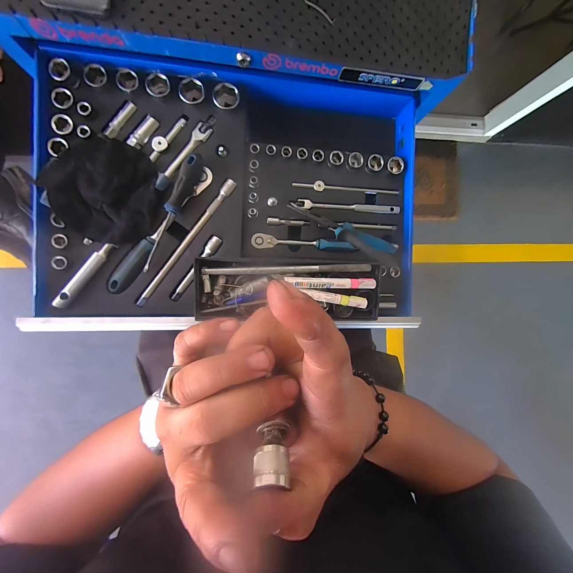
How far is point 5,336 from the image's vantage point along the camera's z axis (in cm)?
119.7

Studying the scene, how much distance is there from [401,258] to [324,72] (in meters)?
0.320

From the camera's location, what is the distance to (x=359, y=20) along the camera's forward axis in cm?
35.1

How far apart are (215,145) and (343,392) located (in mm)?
424

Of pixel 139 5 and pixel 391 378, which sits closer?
pixel 139 5

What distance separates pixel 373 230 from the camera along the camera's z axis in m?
0.445

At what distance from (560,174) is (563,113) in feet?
1.569

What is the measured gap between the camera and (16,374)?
121.0cm

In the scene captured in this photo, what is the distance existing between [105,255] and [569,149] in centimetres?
223.3

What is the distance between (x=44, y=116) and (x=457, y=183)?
1651 millimetres

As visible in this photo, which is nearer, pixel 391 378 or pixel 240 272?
pixel 240 272

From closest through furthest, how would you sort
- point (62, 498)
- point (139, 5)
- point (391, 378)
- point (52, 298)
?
point (62, 498)
point (139, 5)
point (52, 298)
point (391, 378)

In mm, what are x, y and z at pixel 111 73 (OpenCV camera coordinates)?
(-260, -316, 369)

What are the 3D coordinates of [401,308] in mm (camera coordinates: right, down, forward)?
(206, 39, 445)

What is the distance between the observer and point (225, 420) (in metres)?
0.120

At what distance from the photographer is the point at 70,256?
14.65 inches

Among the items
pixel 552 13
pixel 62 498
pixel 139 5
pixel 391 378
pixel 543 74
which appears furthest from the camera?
pixel 552 13

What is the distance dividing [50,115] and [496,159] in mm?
2118

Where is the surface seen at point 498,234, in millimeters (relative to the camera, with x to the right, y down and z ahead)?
(1664, -410, 1949)

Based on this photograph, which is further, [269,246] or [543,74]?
[543,74]

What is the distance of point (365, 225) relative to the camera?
44.2 cm

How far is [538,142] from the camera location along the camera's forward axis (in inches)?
54.56

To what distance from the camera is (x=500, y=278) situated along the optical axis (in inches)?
74.35
